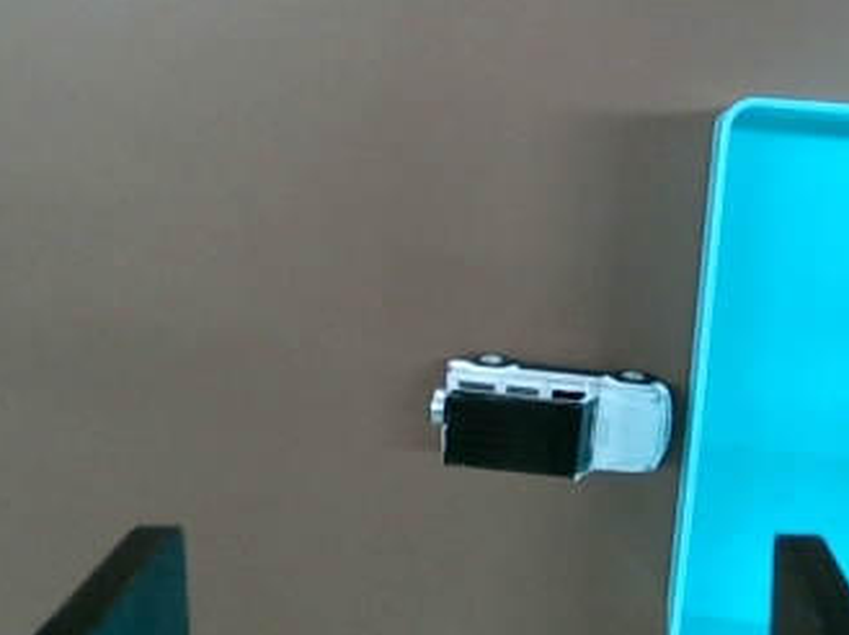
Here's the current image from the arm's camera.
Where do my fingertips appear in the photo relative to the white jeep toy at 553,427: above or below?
below

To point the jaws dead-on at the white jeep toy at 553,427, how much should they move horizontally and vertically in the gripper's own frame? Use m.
right 0.014 m; down 0.107 m

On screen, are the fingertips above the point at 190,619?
yes

